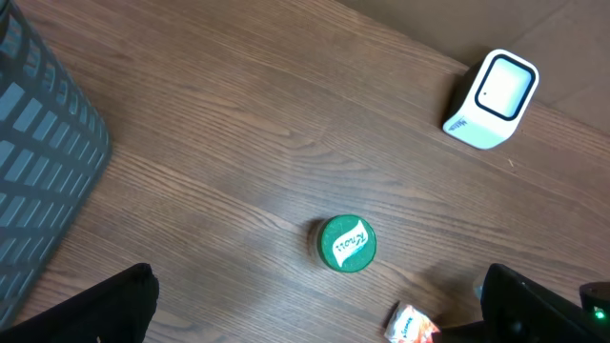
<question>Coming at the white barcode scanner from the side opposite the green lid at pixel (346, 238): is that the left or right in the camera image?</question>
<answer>Right</answer>
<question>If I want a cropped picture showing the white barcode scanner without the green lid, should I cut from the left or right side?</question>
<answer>Left</answer>
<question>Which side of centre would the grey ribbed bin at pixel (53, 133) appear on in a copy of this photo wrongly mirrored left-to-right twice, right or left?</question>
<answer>Left</answer>
